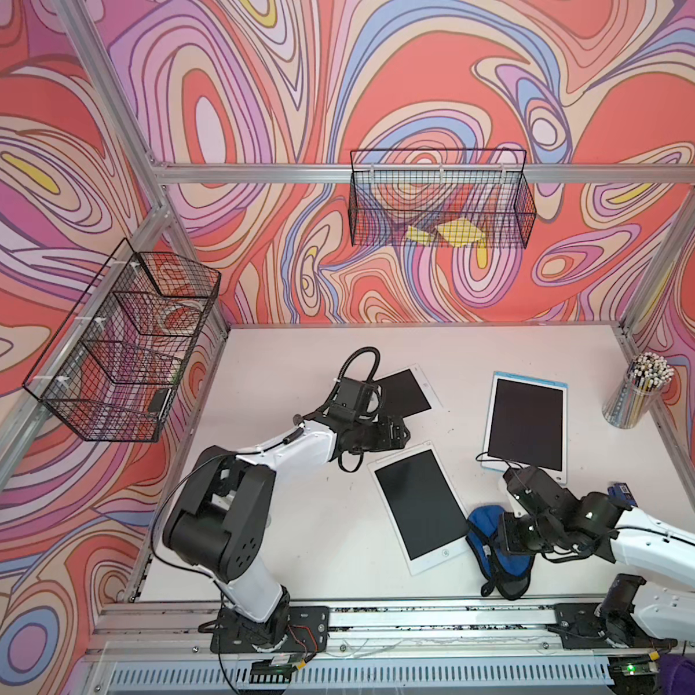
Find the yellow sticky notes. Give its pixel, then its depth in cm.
(457, 231), 92.7 cm
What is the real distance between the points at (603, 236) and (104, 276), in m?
1.094
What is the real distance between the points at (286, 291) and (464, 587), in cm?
85.3
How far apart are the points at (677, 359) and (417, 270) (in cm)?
68.3
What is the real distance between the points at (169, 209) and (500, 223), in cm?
76.5
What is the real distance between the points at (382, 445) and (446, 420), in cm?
24.3
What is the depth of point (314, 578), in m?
0.853
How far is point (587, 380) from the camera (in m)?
1.113
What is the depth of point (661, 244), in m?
1.069
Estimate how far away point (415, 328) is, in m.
1.262
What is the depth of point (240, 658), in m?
0.731
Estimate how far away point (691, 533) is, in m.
0.520
